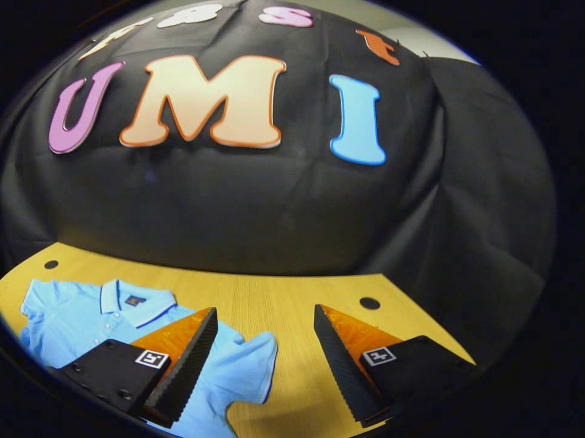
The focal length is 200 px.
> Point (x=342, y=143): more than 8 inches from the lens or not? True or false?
true
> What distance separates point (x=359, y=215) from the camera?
19.1 inches
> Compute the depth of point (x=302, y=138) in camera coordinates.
15.3 inches
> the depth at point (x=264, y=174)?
15.2 inches
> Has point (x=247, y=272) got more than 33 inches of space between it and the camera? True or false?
false
